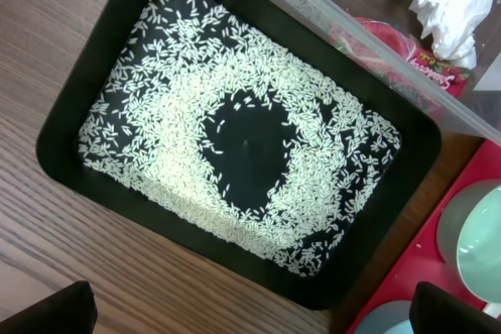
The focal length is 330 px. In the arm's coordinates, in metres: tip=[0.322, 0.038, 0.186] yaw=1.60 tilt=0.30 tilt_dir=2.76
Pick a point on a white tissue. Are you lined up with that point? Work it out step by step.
White tissue: at (451, 18)
Going straight down, the gripper lands at: (227, 181)
Gap right in the picture ≈ 0.172 m
Gap up in the picture ≈ 0.131 m
Picture right, in the arm's axes = (cos(yaw), sin(yaw)) = (cos(1.60), sin(1.60)) = (-0.029, 1.000)
Picture up, in the arm's axes = (-sin(yaw), cos(yaw)) = (-1.000, -0.029)
Move = gap right × picture right + gap up × picture up = 0.172 × (-0.029, 1.000) + 0.131 × (-1.000, -0.029) = (-0.136, 0.168) m
Goal = tip + move = (0.322, 0.038) + (-0.136, 0.168) = (0.186, 0.206) m
Distance to move = √((-0.136)² + 0.168²) = 0.216 m
Lined up (within 0.02 m)? 0.216 ≥ 0.02, so no
